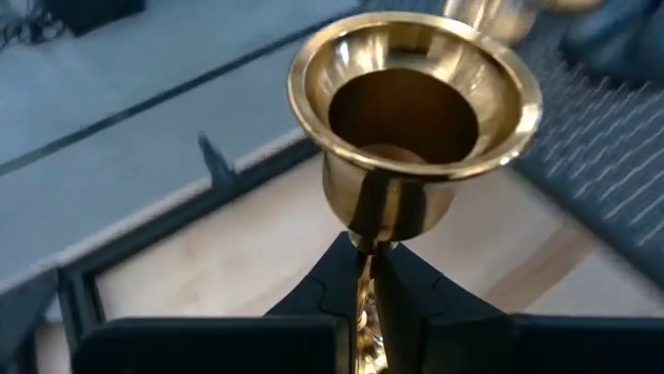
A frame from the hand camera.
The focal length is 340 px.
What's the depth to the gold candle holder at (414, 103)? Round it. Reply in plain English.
The depth of the gold candle holder at (414, 103) is 9cm.
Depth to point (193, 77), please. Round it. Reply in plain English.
The camera depth at point (193, 77) is 180cm.
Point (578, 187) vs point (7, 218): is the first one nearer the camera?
Yes
